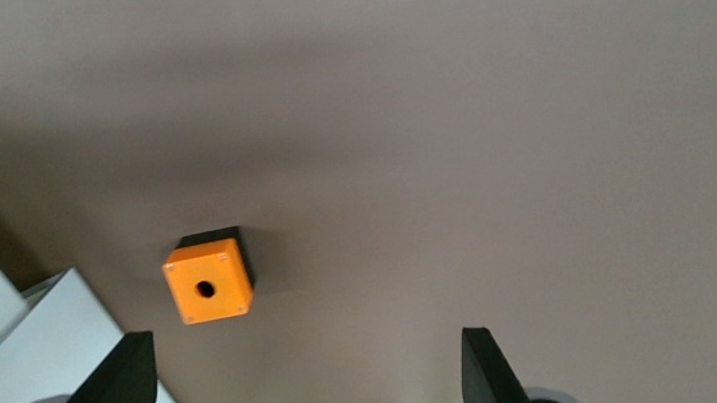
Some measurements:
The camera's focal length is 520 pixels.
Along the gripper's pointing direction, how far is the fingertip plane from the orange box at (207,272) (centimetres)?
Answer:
Looks like 37.2 cm.
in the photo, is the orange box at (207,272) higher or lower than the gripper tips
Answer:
In the photo, the orange box at (207,272) appears higher than the gripper tips.
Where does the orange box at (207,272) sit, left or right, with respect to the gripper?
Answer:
Left!
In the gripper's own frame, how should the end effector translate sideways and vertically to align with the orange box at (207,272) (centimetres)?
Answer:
Move 12.8 cm to the left and 11.5 cm down.
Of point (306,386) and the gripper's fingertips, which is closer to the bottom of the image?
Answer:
Point (306,386) is nearer the bottom of the image than the gripper's fingertips.
